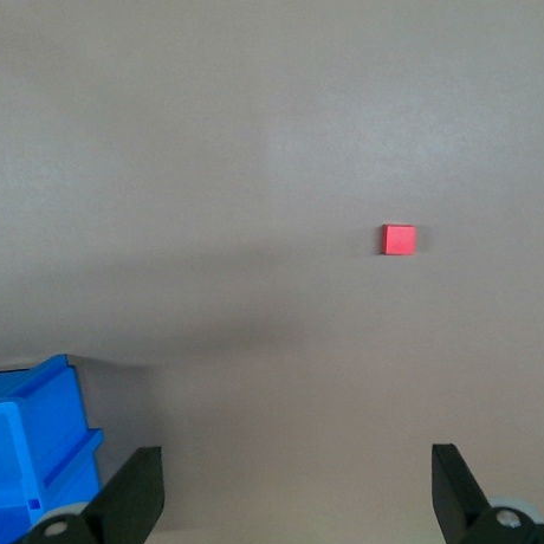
Q: Edge to edge, how wide is the small red cube? Tell me briefly.
A: Around 4.0 cm across.
Q: Checking: how far is the small red cube at pixel (400, 237) from the blue bin at pixel (21, 444)? Tell me briefly.
A: Around 48.6 cm.
Q: I want to know how far the small red cube is from the camera. Tell me briefly.
A: The camera is 57.3 cm from the small red cube.
